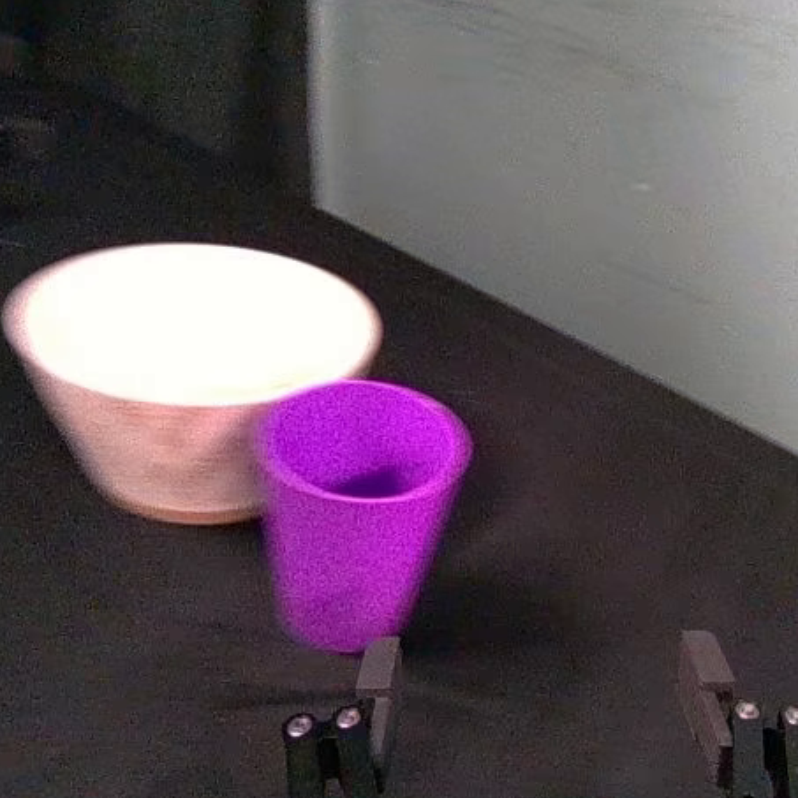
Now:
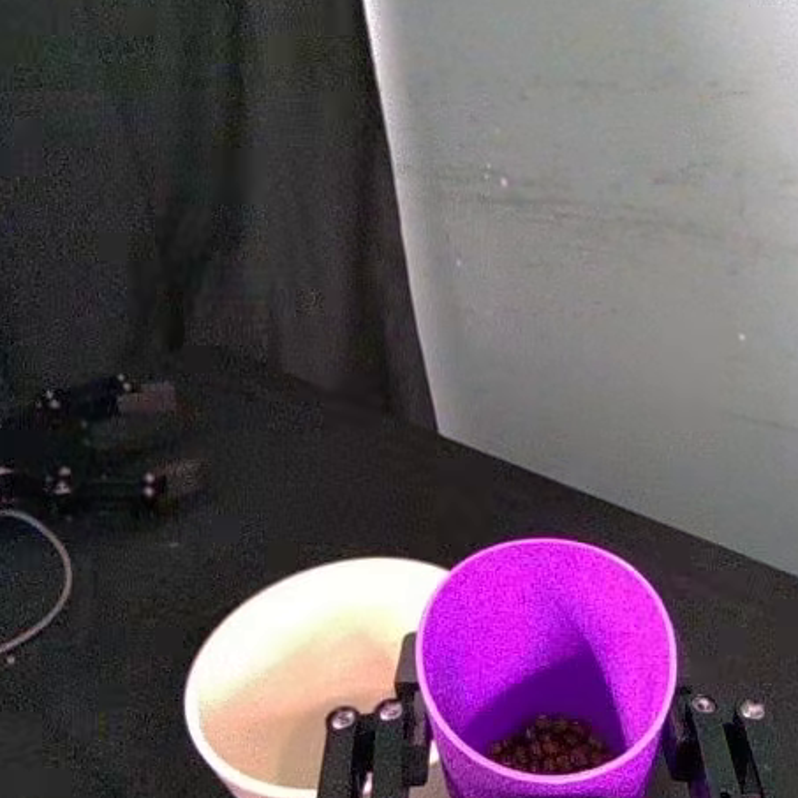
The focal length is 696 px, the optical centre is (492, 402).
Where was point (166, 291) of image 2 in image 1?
[21, 2]
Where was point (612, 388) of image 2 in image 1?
[505, 223]
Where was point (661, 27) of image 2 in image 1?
out of view
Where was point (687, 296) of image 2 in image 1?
[597, 136]
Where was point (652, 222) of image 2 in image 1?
[579, 50]
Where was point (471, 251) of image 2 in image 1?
[386, 50]
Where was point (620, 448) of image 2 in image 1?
[502, 286]
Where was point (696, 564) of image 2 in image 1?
[562, 351]
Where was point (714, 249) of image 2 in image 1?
[633, 89]
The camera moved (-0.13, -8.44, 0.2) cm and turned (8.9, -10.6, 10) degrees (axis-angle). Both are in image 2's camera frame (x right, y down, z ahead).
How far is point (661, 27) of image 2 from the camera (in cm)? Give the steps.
Same point in image 1: out of view, so can't triangulate
Estimated depth ≈ 67.5 cm
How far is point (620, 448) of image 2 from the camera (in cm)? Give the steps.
Same point in image 1: (502, 286)
Lens distortion: small
With the camera's turn undone = (502, 286) rotated by (-8.9, 10.6, -10) degrees = (620, 383)
Parallax in y = 383 - 448 = -65 px
Pixels from centre = 383 - 402 = -19 px
Depth = (focal length * move down - pixels from centre * move ahead) / parallax = (696 * (-8.44) - (-19) * 0.2) / (-65) = (-5874.24 - (-3.8)) / (-65) = -5870.44 / (-65) = 90.3 cm
